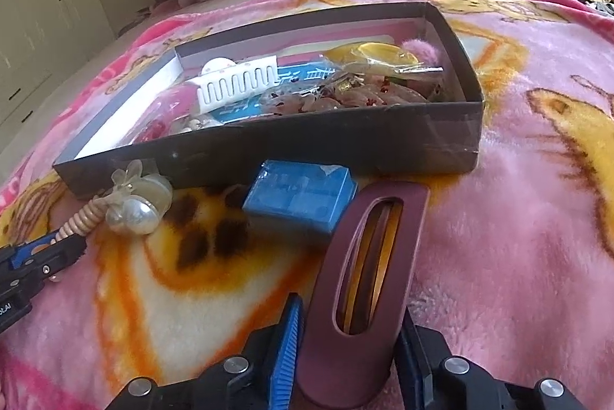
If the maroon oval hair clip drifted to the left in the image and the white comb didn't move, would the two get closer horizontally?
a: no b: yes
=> b
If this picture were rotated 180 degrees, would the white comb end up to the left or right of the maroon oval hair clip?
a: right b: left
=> a
